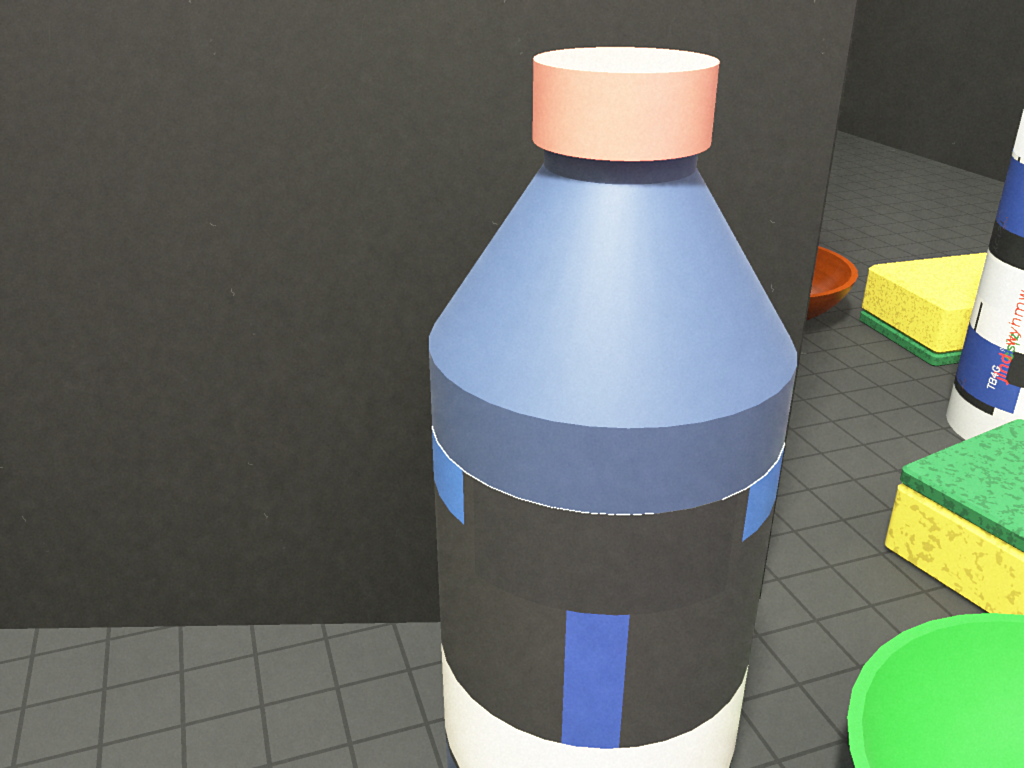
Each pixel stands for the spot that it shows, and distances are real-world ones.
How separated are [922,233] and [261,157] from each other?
1.686 feet

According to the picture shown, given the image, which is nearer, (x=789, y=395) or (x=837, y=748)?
(x=789, y=395)

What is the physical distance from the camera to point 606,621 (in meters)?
0.157

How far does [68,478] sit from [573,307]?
6.46 inches

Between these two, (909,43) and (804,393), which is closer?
(804,393)

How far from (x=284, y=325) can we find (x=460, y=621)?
0.288ft

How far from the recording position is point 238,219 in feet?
0.683

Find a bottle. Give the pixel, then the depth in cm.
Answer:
[606, 439], 14.1 cm

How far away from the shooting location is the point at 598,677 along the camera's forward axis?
16.4 centimetres

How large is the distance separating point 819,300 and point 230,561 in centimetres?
29.8

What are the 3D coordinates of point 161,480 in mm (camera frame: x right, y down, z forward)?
(-93, 26, 240)

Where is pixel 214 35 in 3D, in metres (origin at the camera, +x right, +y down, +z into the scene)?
(-0.063, -0.073, 0.190)

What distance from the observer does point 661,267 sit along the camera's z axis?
5.62 inches

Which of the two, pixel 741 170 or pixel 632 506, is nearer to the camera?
pixel 632 506

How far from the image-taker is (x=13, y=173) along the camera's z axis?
20.2 cm

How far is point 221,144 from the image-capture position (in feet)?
0.657

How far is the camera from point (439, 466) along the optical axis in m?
0.169

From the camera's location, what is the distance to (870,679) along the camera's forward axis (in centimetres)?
21.1
